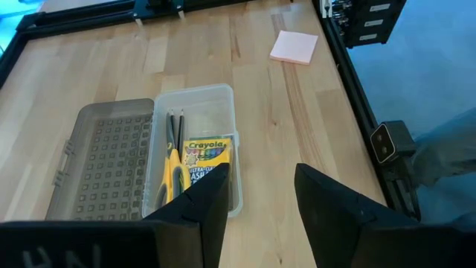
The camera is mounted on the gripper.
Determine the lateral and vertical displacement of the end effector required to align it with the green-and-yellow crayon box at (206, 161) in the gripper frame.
57 millimetres to the left; 90 millimetres down
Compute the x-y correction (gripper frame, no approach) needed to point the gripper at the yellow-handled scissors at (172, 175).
101 millimetres to the left; 104 millimetres down
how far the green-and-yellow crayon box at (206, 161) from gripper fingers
around 231 millimetres
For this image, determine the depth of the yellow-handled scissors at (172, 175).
around 325 millimetres
